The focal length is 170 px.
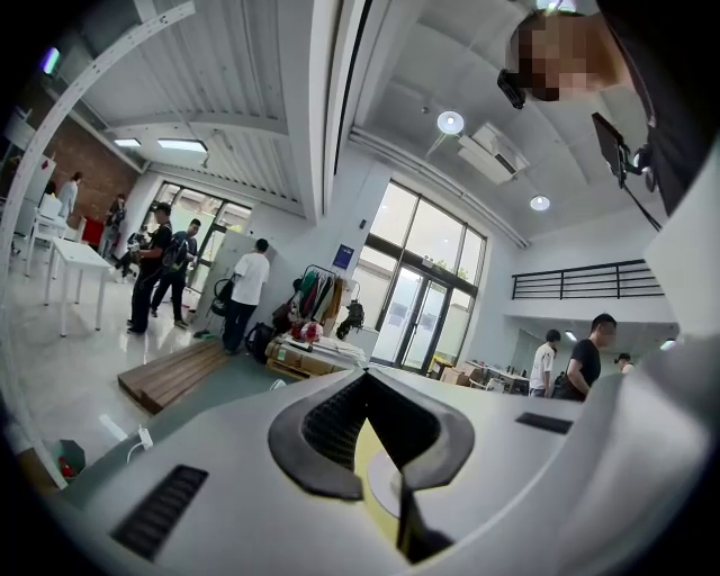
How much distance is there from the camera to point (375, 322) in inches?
147.27

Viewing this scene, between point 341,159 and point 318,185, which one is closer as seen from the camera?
point 318,185

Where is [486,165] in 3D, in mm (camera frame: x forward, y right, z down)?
(3002, 2934, -2868)

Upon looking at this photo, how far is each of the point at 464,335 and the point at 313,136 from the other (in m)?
5.180

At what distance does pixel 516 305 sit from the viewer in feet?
13.051

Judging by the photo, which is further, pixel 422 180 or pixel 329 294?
pixel 422 180

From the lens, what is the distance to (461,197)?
3.785 meters

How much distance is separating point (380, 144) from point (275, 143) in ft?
8.808

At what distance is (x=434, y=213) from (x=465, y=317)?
300.9 centimetres

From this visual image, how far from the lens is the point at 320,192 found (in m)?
2.445

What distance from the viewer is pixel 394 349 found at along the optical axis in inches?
150.15

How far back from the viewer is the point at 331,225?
3.329 m

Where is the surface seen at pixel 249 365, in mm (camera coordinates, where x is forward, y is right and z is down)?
(1747, -1376, 954)

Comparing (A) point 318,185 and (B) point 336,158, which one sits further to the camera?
(B) point 336,158

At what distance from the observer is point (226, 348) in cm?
188.7

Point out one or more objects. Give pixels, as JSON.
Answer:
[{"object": "plate", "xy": [384, 484]}]

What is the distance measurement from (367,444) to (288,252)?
10.684 feet

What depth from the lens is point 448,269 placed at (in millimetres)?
4230
